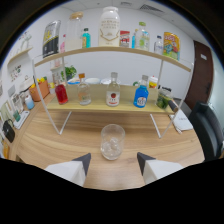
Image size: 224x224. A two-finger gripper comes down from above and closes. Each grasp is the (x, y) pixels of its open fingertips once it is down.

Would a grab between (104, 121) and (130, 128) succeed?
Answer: No

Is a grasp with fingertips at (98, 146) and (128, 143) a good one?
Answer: Yes

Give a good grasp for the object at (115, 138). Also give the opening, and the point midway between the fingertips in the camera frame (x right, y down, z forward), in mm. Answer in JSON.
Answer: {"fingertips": [[98, 137], [128, 140]], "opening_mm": 83, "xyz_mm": [3, 73, 235]}

